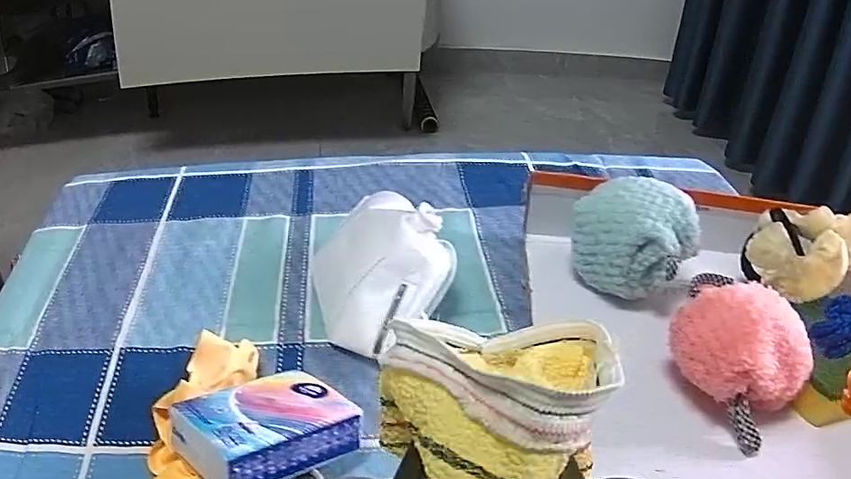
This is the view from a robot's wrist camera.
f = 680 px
Operator: Given the white pouch and the tissue pack, return the one farther from the camera.
Robot: Seen from the camera, of the white pouch and the tissue pack the further one is the white pouch.
Operator: Between the blue checked cloth at (129,243) and the orange cloth at (202,378), what's closest to the camera?
Robot: When the blue checked cloth at (129,243) and the orange cloth at (202,378) are compared by distance to the camera, the closer is the orange cloth.
Operator: Estimate how far from the lens the pink pompom is. Use m.
Robot: The camera sees the pink pompom at a depth of 0.317 metres.
Operator: If you measured from the camera, would the folded yellow striped towel or the tray be closer?
Robot: Between the folded yellow striped towel and the tray, the one that comes first in depth is the folded yellow striped towel.
Operator: Check whether the width of the teal knitted ball is under 0.12 metres.
Robot: yes
